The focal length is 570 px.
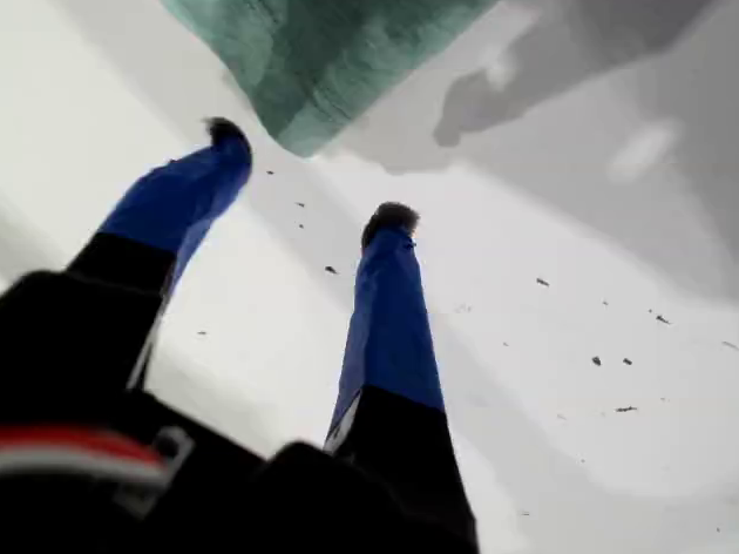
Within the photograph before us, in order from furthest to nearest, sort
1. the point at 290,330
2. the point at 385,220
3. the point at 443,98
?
the point at 290,330 > the point at 385,220 > the point at 443,98

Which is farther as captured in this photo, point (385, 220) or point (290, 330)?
point (290, 330)

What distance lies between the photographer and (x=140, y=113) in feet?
0.629

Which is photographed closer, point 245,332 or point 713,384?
point 713,384

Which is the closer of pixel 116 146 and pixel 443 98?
pixel 443 98

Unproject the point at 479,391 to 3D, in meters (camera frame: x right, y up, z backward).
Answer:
(0.044, -0.046, -0.232)

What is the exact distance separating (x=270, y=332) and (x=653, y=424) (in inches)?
6.18

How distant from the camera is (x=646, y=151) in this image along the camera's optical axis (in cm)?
14.3

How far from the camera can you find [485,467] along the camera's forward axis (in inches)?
10.60

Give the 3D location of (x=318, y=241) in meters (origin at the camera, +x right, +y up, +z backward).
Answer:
(-0.018, 0.013, -0.204)

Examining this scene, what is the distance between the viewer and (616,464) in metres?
0.233

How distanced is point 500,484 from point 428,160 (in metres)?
0.177

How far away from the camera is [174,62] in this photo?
0.172 meters

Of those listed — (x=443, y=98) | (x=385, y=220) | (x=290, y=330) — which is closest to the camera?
(x=443, y=98)

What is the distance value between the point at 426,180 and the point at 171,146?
0.090 metres

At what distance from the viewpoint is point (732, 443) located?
20.3cm

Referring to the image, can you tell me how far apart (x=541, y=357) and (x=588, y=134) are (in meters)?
0.089

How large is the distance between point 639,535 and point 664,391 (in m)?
0.105

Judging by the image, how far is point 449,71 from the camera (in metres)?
0.146

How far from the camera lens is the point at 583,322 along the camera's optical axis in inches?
7.40

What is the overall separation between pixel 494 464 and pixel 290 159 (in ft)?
0.556

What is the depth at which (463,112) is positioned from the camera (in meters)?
0.152

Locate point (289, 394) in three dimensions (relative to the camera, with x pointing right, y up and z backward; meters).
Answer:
(-0.040, -0.059, -0.289)
